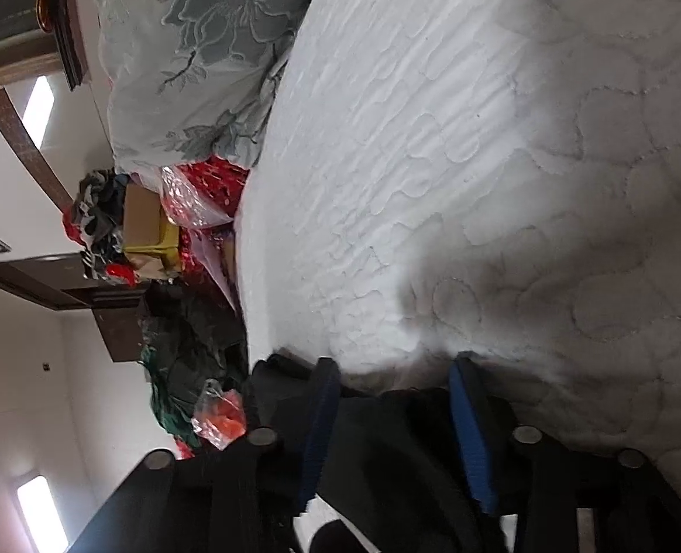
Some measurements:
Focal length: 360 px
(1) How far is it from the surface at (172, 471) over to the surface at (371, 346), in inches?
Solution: That's roughly 5.1 in.
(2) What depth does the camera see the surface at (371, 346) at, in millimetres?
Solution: About 185 mm from the camera.
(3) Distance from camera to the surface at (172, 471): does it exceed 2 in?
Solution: Yes.
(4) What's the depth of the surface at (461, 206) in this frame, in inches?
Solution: The depth is 4.3 in.
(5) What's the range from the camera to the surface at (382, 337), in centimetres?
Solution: About 17.1 cm from the camera.
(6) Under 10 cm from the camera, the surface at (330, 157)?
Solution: No.
